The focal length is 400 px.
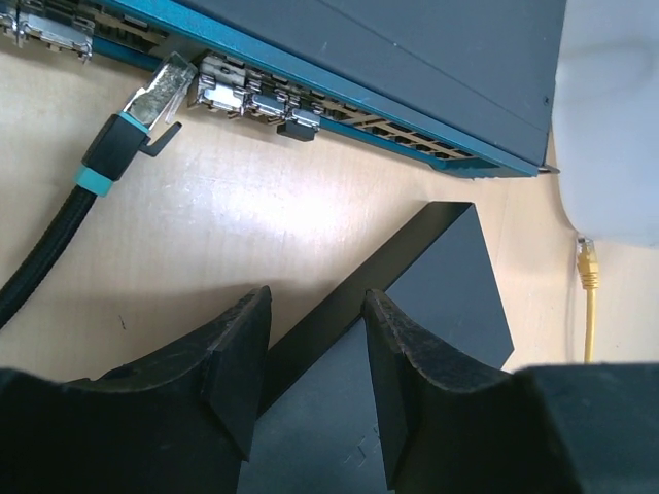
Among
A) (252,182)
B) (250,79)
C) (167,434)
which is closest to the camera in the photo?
(167,434)

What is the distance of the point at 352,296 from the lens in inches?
6.37

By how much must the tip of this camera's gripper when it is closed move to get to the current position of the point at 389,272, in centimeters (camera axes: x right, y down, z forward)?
(2.9, -0.8, 1.6)

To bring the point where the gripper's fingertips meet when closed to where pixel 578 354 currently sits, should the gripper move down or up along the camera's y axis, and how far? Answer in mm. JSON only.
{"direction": "down", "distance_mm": 76}

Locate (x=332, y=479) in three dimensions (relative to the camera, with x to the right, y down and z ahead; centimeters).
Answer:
(0.0, 8.4, 14.9)

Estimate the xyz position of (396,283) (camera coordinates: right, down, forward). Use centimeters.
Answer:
(2.5, 1.2, 15.9)

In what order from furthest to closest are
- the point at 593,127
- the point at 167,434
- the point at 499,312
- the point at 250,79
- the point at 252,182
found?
the point at 593,127 → the point at 499,312 → the point at 252,182 → the point at 250,79 → the point at 167,434

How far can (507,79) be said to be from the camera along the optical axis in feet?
0.531

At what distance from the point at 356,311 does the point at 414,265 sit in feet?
0.106

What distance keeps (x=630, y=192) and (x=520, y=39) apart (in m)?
0.145

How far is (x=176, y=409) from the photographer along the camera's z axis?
61 millimetres

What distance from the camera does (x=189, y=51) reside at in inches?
4.13

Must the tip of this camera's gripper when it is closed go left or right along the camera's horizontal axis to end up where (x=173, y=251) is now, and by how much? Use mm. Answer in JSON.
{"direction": "left", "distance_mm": 45}

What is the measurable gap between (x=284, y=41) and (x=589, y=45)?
0.713 feet

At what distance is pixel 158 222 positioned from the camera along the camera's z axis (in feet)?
0.410

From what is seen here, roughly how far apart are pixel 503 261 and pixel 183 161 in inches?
8.15

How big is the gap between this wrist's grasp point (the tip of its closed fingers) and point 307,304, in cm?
1.7

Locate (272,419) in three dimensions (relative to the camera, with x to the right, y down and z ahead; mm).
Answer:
(-19, 53, 129)

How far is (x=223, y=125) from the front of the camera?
13.5 cm

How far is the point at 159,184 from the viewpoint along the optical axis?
124 millimetres

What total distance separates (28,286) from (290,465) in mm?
96

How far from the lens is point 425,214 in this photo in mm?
195

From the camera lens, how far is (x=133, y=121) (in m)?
0.104

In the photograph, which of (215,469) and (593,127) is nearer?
(215,469)

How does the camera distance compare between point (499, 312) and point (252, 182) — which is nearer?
point (252, 182)

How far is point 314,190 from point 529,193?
0.585ft

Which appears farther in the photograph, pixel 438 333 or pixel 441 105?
pixel 438 333
